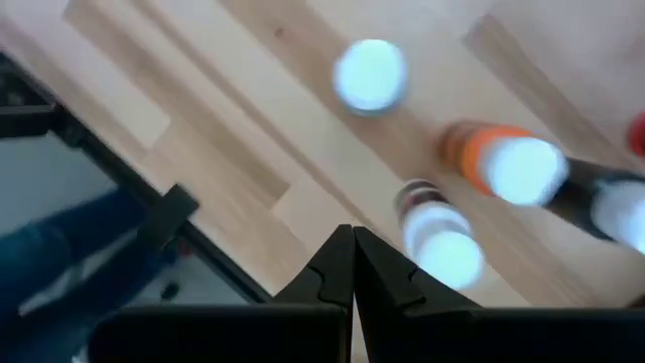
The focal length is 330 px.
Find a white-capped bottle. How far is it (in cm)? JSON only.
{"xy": [370, 75], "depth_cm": 12.6}
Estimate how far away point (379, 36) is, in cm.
21.4
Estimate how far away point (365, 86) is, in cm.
12.7
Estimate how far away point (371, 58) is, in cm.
12.5
